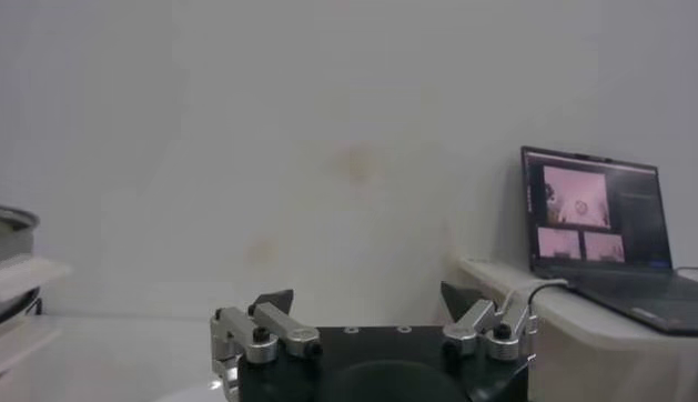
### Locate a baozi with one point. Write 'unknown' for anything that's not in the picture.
unknown

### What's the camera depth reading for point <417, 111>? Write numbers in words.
Seven hundred twenty millimetres

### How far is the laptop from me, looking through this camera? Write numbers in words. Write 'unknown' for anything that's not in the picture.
Seven hundred forty-seven millimetres

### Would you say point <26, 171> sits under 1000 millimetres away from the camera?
Yep

